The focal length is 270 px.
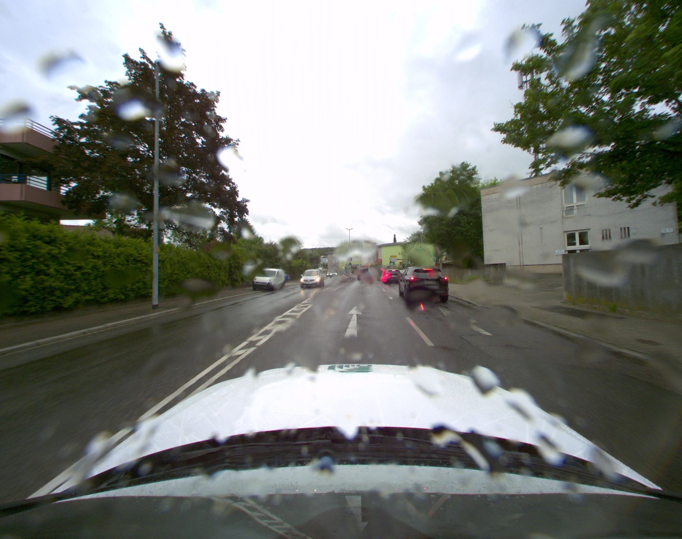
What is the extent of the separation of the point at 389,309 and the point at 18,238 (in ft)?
37.8

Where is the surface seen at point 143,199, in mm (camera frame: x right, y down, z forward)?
(-10473, -3692, 14495)

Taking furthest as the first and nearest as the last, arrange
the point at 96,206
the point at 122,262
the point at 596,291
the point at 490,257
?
1. the point at 490,257
2. the point at 96,206
3. the point at 122,262
4. the point at 596,291

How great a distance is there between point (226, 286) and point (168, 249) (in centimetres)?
685

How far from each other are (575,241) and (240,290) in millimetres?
27658

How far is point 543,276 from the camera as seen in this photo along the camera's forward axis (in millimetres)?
19826

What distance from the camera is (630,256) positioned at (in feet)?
23.4

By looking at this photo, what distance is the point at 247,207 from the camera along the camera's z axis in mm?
19255

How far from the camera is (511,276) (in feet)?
66.2

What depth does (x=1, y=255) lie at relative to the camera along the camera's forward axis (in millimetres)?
7698

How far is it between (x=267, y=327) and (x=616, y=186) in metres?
14.5

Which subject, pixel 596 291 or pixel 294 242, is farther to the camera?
pixel 294 242

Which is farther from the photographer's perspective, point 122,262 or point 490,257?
point 490,257

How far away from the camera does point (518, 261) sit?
25337 mm

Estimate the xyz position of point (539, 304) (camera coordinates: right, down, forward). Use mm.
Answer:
(7070, 1212, 9572)

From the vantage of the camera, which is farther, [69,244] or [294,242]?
[294,242]

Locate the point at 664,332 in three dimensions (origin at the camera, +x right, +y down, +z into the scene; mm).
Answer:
(6566, 1249, 5406)

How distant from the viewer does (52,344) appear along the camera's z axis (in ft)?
21.1

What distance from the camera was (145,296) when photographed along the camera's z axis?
1293cm

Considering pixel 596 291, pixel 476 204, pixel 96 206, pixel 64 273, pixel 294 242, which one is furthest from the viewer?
pixel 294 242

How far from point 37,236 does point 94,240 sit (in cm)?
190

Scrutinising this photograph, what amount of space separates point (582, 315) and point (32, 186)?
23.5 m

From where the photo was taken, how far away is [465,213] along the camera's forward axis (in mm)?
29272
